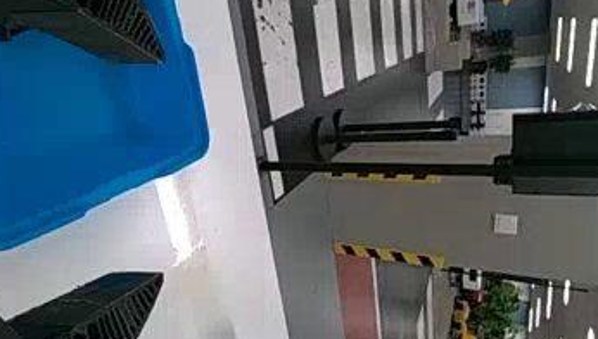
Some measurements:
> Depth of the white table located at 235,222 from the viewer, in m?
0.59
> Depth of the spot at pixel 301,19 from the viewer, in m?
2.35
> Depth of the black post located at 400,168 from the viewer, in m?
1.65
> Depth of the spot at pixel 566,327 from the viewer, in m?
7.21
